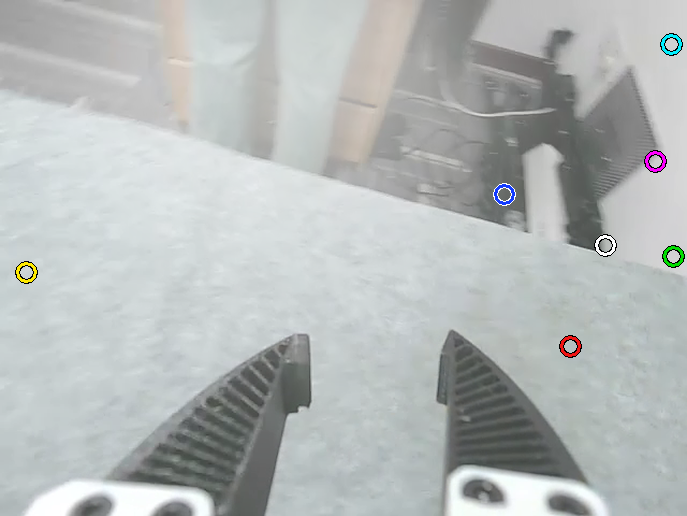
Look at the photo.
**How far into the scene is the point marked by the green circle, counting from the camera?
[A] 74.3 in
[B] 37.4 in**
B

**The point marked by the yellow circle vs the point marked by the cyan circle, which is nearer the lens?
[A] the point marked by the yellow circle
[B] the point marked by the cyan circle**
A

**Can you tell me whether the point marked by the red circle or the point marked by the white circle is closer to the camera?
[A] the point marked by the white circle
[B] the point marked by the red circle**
B

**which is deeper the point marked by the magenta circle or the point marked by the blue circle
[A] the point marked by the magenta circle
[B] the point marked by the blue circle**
B

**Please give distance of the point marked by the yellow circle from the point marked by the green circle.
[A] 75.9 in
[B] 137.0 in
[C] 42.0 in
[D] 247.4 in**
C

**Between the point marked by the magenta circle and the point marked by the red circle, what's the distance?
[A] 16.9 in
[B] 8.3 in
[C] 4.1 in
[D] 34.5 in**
D

